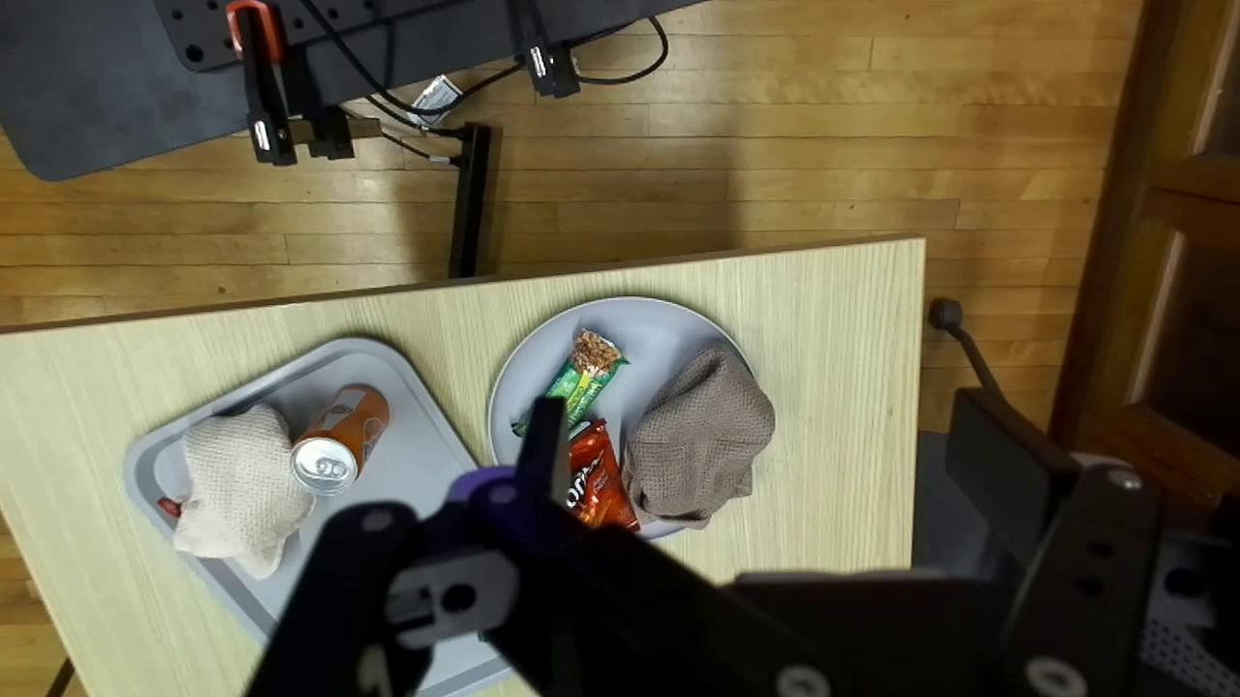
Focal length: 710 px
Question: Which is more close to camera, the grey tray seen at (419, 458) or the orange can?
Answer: the orange can

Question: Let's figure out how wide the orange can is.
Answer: 5 cm

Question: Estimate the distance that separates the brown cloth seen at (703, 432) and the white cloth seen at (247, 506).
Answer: 41 cm

